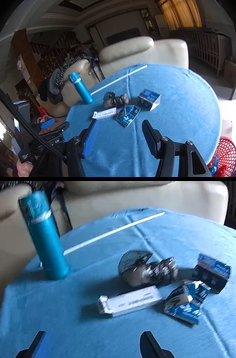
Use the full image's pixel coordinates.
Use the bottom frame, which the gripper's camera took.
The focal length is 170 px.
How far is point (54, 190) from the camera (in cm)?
62.2
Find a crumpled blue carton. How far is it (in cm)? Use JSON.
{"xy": [186, 304], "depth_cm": 29.0}
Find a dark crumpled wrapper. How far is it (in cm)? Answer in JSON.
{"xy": [146, 268], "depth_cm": 31.9}
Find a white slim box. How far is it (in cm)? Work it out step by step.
Location: (131, 304)
Edges: (97, 308), (161, 295)
Apparent size = √((161 - 97)² + (308 - 295)²) = 65 px
Actual size ≈ 12.7 cm
Distance = focal length × actual size / apparent size = 170 × 12.7 / 65 = 33.2 cm
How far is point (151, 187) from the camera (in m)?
0.62
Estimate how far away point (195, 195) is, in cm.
62.3
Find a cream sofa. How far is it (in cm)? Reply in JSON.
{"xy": [121, 184], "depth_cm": 60.3}
